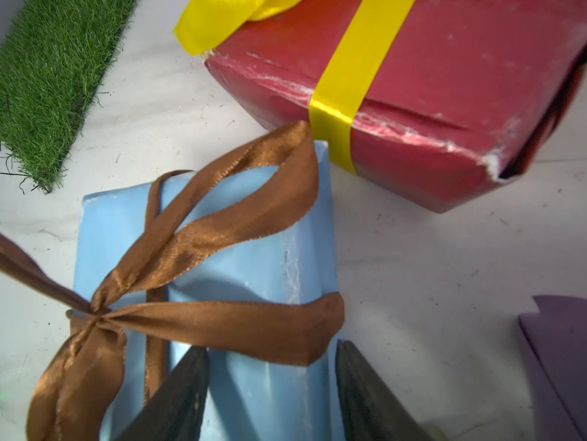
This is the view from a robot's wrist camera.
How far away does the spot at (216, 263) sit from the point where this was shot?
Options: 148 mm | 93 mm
93 mm
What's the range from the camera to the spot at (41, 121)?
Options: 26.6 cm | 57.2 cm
26.6 cm
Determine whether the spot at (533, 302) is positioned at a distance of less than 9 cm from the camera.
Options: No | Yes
No
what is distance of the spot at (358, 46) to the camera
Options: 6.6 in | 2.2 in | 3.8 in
3.8 in
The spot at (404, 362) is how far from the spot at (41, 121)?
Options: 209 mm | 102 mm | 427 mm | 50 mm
427 mm
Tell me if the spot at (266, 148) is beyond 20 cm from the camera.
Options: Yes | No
No
